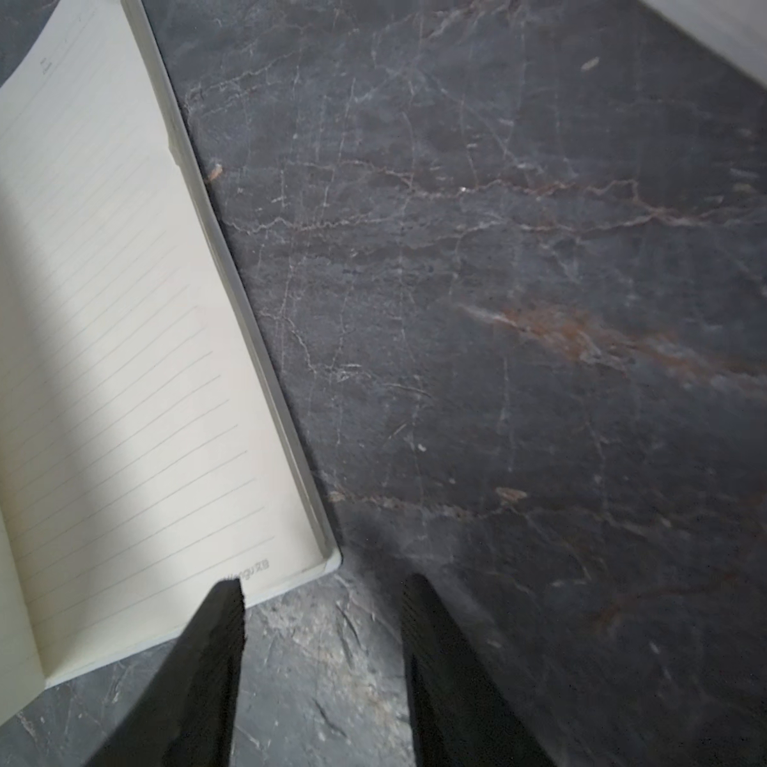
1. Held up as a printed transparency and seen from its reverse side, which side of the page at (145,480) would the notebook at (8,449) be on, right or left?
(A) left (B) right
B
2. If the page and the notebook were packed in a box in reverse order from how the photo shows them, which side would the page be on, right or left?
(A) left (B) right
A
